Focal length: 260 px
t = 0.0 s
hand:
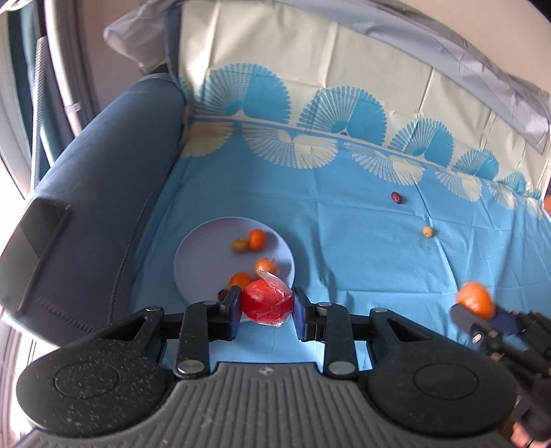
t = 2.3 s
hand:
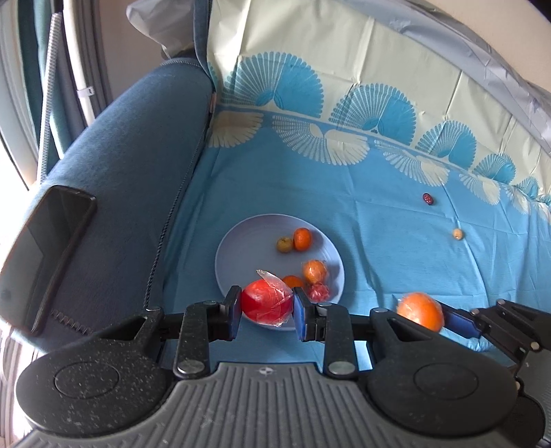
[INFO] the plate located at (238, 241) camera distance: 397 mm
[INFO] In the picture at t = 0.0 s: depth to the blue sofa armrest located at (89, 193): 302 mm
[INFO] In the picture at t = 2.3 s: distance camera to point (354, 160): 602 mm
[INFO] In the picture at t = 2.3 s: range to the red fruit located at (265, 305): 133 mm
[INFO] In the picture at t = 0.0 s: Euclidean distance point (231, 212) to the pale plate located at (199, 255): 121 mm
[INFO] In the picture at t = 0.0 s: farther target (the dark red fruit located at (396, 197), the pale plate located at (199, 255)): the dark red fruit
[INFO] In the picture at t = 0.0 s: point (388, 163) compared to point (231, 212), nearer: point (231, 212)
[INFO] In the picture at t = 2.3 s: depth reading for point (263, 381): 55 mm
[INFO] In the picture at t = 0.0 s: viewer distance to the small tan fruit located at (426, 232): 523 mm
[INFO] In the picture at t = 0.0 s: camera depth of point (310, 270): 434 mm
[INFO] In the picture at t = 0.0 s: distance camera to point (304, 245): 474 mm
